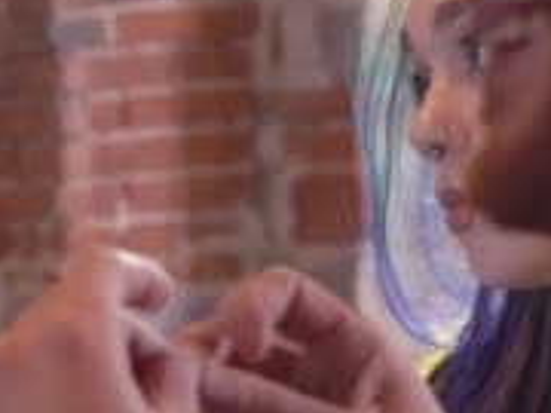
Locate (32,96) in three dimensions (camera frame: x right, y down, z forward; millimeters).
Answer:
(-427, -194, 4032)

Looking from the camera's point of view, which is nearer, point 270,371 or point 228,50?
point 270,371

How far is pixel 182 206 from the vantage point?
3.68m

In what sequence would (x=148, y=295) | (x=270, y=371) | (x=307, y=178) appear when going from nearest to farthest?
(x=148, y=295) → (x=270, y=371) → (x=307, y=178)

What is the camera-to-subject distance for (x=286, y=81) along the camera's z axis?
360 cm

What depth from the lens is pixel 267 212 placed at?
11.9ft

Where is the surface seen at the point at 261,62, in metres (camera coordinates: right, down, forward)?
(-0.02, -0.23, 3.64)

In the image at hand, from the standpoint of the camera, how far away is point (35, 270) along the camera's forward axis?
13.3 feet

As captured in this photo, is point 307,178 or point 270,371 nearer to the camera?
point 270,371

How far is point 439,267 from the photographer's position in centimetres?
200

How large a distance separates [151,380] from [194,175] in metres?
2.82

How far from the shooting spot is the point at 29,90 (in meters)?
4.04

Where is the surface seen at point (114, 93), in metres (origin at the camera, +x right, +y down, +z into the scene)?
(-0.26, -0.19, 3.79)

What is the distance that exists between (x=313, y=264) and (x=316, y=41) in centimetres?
34

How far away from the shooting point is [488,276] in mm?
1590

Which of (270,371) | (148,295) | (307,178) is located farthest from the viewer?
(307,178)

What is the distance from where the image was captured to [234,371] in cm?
99

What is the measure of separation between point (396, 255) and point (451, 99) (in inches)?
11.0

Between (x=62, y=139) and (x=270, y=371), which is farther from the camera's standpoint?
(x=62, y=139)

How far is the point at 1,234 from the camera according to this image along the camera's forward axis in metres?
4.13

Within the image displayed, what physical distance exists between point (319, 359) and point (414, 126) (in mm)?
705

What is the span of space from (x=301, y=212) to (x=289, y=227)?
0.03 meters

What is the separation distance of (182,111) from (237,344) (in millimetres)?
2670
